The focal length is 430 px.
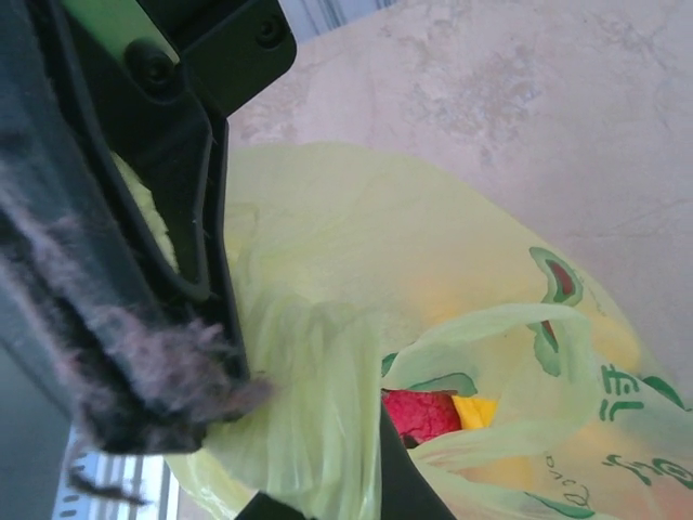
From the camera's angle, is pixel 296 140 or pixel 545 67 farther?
pixel 296 140

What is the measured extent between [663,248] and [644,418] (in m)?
0.12

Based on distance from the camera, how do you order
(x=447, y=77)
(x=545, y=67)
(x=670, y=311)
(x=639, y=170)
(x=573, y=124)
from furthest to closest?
(x=447, y=77)
(x=545, y=67)
(x=573, y=124)
(x=639, y=170)
(x=670, y=311)

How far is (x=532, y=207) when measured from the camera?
1.103ft

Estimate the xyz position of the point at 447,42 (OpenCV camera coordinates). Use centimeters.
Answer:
(11.2, -23.1, 45.6)

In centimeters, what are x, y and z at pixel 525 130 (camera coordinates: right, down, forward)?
(15.9, -11.1, 37.1)

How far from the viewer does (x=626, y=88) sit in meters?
0.35

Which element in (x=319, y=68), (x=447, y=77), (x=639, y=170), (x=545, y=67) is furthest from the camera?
(x=319, y=68)

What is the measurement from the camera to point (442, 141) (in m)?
0.40

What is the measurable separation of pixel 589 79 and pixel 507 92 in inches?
2.67

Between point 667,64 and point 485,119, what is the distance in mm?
147

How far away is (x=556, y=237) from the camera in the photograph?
319 millimetres

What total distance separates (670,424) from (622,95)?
0.862 ft

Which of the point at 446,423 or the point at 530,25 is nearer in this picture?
the point at 446,423

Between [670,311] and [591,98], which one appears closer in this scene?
[670,311]

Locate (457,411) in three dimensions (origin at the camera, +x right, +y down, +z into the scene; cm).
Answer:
(6.5, 8.7, 24.2)

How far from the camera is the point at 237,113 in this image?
53.3cm

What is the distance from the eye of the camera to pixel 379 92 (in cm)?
45.9

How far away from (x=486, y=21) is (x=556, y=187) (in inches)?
8.95

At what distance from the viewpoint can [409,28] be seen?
490 mm

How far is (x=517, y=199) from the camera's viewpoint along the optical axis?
344mm

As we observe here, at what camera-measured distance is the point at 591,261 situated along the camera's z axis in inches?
11.88

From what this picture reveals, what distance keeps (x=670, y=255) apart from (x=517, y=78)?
8.33 inches
